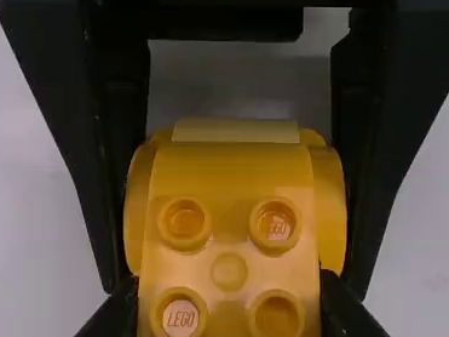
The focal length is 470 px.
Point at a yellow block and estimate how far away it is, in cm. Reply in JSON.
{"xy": [234, 221], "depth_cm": 8.7}
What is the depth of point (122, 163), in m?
0.122
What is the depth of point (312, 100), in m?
0.163
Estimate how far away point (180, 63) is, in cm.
17.0
